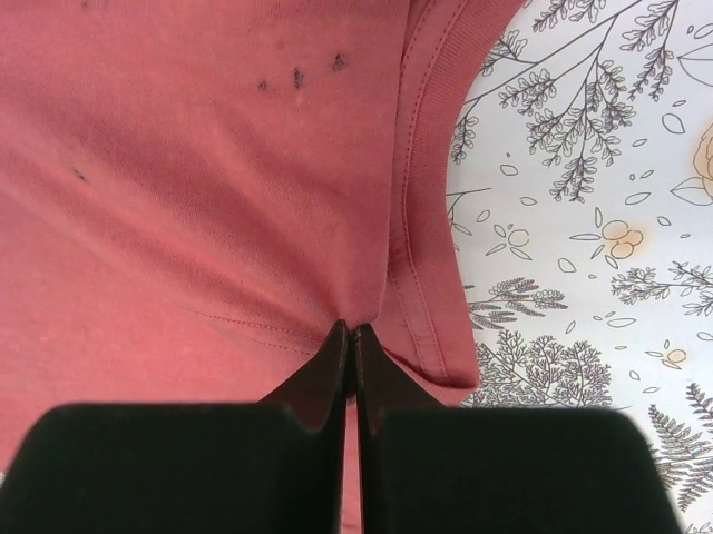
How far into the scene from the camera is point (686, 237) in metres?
0.170

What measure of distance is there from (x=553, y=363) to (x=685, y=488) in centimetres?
11.3

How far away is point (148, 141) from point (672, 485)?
308mm

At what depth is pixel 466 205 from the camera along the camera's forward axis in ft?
0.580

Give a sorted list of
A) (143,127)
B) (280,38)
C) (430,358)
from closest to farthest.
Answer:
(280,38) → (143,127) → (430,358)

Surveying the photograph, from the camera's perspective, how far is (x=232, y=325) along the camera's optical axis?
0.692 feet

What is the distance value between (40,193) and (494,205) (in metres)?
0.196

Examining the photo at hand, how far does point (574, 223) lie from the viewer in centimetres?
17.4

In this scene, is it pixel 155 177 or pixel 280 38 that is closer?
pixel 280 38

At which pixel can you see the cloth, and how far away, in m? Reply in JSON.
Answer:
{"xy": [202, 167], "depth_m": 0.175}

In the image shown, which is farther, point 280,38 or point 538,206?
point 538,206

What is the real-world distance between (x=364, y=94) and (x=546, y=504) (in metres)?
0.147

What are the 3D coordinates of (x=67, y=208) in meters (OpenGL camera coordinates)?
(-0.129, 0.028, -0.193)

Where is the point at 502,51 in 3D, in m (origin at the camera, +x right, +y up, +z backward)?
(0.050, 0.076, -0.150)

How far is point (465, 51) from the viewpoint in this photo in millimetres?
145

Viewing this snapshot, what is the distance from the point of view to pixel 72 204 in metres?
0.191

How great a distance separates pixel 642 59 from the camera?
0.474 feet

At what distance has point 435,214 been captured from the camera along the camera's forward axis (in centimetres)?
17.3
